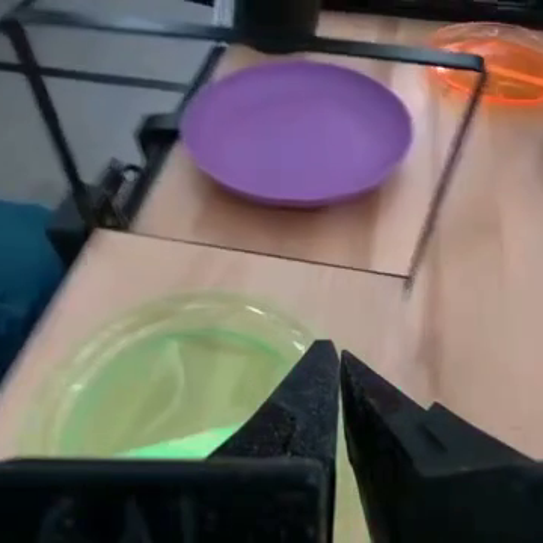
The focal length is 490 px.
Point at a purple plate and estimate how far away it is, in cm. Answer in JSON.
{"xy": [296, 128], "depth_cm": 44.5}
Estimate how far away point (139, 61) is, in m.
2.059
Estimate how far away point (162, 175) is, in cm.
41.8
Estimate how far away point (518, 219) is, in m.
0.380
